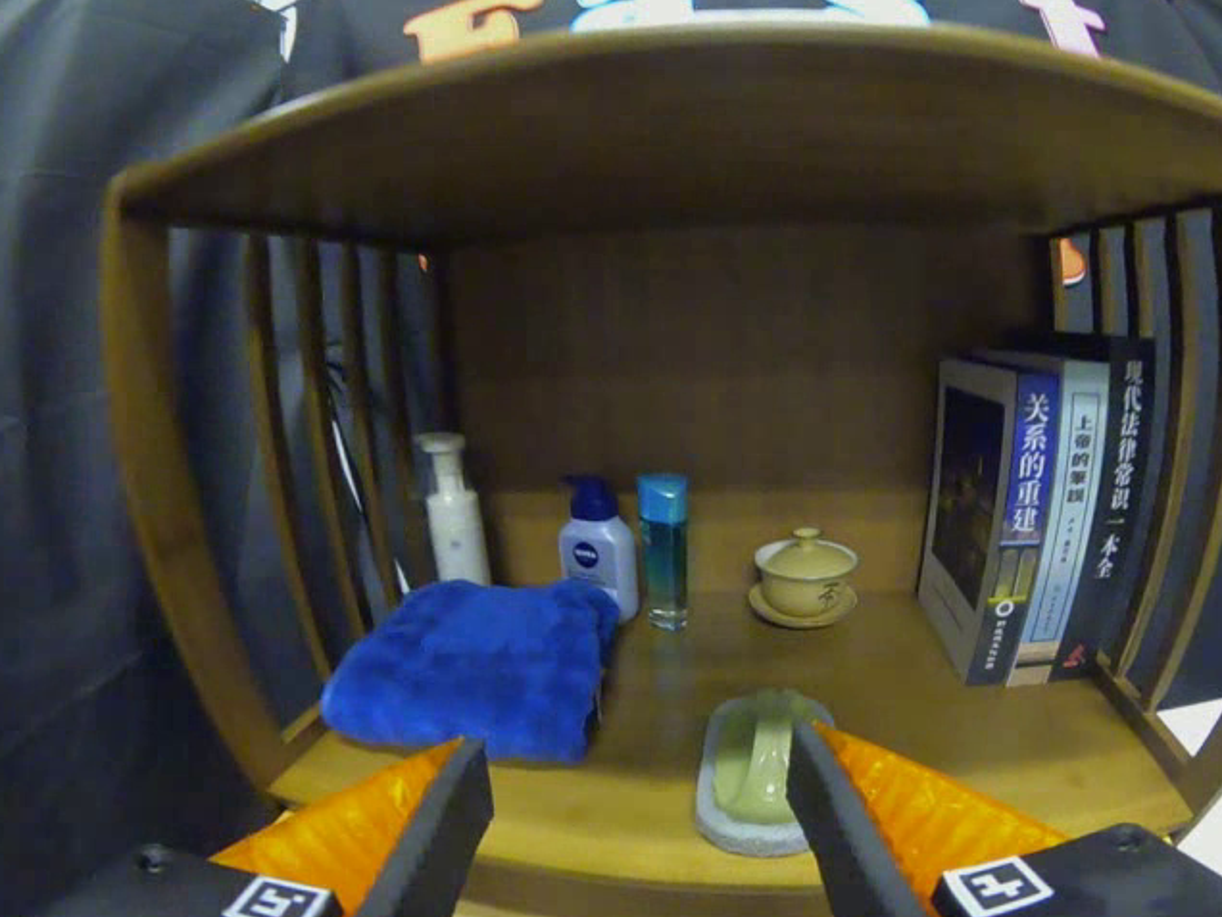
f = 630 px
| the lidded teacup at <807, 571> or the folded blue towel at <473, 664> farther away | lidded teacup |
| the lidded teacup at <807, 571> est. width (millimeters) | 83 |
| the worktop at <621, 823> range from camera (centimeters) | 29.7 |
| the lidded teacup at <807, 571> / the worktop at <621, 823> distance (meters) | 0.272 |
